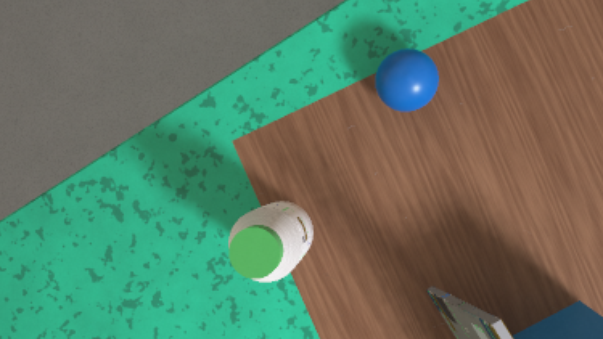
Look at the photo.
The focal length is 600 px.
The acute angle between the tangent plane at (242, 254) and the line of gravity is 90 deg.
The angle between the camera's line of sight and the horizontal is 83 deg.
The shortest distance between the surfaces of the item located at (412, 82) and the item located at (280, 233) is 9.3cm.
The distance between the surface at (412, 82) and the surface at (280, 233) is 12.8cm.
